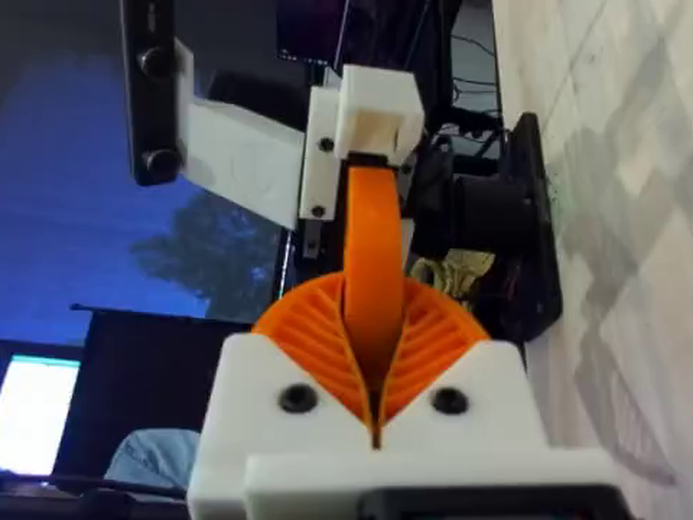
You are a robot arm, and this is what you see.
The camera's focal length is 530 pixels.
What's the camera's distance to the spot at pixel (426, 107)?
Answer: 0.829 m
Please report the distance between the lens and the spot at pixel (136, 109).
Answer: 0.322 m
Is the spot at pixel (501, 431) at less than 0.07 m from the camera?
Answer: No
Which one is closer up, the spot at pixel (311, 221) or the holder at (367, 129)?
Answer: The holder at (367, 129)
